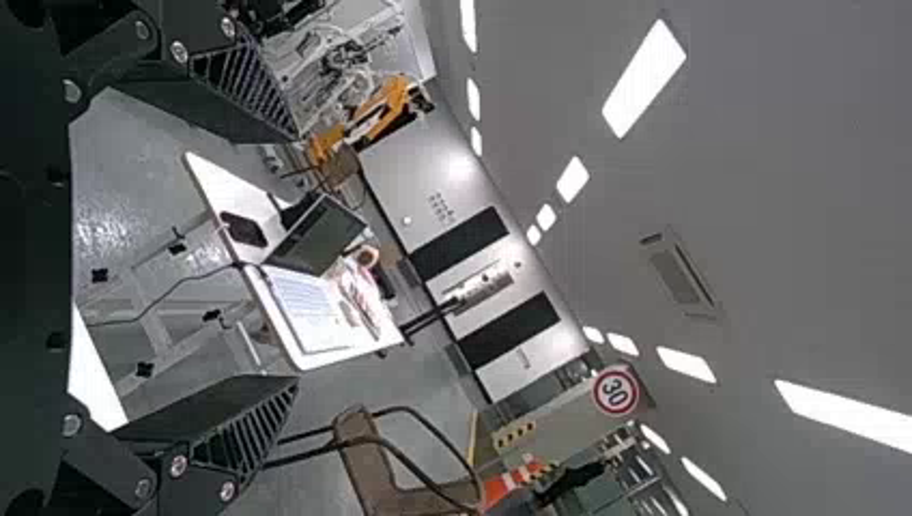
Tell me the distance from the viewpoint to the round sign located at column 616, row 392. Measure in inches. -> 179.4 in.
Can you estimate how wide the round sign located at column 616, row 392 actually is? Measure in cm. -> 46.9 cm.
